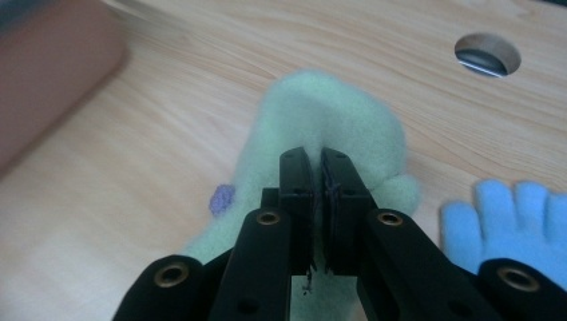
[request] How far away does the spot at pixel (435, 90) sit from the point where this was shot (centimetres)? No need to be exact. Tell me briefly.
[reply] The distance from the camera to the spot at pixel (435, 90) is 22 centimetres.
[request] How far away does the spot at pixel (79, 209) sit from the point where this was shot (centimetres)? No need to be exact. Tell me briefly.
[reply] The distance from the camera to the spot at pixel (79, 209) is 20 centimetres.
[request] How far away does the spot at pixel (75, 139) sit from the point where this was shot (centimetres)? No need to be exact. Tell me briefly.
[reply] The distance from the camera to the spot at pixel (75, 139) is 22 centimetres.
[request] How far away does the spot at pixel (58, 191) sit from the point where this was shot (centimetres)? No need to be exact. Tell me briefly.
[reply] The distance from the camera to the spot at pixel (58, 191) is 20 centimetres.
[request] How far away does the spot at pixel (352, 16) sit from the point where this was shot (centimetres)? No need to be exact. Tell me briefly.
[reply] The distance from the camera to the spot at pixel (352, 16) is 27 centimetres.
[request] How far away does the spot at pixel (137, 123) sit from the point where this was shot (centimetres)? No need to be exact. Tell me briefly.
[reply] The distance from the camera to the spot at pixel (137, 123) is 22 centimetres.
